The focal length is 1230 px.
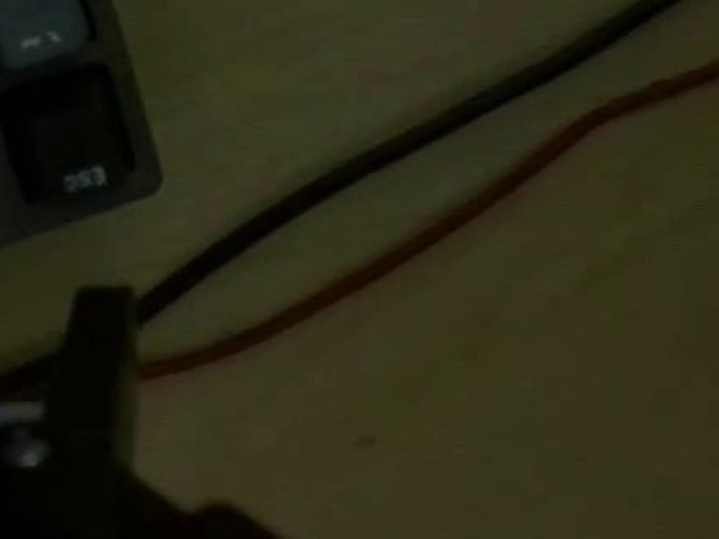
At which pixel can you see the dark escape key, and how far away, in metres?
[68, 136], 0.209 metres

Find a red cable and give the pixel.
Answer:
(551, 146)

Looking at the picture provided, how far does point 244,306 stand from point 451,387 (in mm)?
56

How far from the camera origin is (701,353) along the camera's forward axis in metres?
0.315

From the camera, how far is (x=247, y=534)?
0.321 feet

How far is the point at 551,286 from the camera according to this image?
0.291 meters

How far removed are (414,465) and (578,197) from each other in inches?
2.91

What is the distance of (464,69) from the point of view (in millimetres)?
262

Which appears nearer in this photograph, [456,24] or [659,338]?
[456,24]

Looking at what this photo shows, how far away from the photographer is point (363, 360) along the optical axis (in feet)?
0.922

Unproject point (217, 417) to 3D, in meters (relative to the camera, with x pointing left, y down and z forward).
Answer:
(0.032, 0.033, 0.273)

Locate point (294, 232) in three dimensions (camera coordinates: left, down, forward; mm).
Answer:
(14, -8, 263)

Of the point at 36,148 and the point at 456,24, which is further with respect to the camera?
the point at 456,24

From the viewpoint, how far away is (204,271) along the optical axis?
0.255m

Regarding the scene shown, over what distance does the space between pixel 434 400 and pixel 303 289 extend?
4.5 cm

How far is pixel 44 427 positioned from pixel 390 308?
0.532ft

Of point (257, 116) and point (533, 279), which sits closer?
point (257, 116)

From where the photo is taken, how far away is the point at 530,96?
0.271 metres

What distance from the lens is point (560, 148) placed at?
27.8 centimetres
